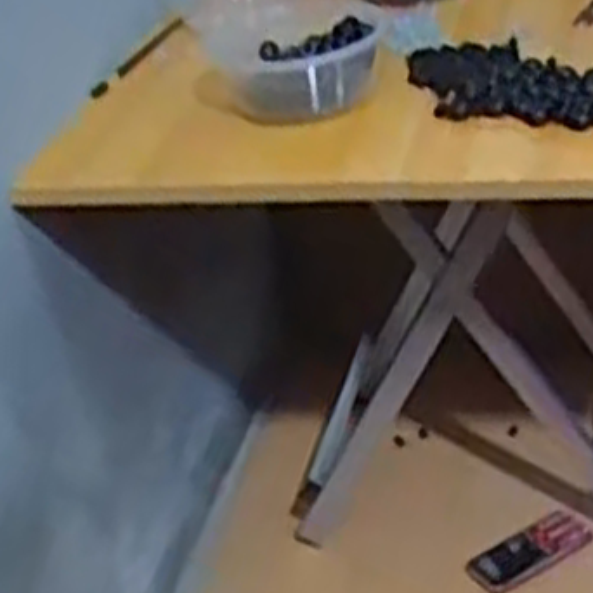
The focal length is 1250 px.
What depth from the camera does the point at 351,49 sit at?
1.005 metres

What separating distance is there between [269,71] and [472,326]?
339mm

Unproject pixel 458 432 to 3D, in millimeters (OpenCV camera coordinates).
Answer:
(190, 160, 1453)

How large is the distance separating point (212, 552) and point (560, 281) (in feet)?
1.589

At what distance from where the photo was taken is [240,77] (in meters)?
1.034

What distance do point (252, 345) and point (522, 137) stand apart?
990mm

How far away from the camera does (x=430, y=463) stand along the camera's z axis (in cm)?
142.2

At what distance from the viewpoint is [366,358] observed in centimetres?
144.9

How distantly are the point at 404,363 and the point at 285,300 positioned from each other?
1.449ft

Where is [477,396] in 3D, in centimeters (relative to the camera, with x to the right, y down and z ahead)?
(21.1, 11.6, 144.1)

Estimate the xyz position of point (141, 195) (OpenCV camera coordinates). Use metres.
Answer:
(-0.115, -0.075, 0.957)

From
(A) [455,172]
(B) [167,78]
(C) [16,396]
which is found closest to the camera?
(A) [455,172]

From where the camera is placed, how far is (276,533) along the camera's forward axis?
1350 mm

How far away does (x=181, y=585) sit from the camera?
1.261 m

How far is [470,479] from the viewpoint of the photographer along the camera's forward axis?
1.394m

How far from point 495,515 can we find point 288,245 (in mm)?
563

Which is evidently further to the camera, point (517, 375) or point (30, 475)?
point (517, 375)

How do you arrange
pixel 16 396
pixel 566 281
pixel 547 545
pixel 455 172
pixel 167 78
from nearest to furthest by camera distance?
pixel 455 172
pixel 16 396
pixel 167 78
pixel 547 545
pixel 566 281

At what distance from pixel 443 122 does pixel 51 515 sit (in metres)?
0.454

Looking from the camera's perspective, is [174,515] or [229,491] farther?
[229,491]

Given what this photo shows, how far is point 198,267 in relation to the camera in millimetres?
1757

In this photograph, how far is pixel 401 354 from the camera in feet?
4.596

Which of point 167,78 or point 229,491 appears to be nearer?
point 167,78
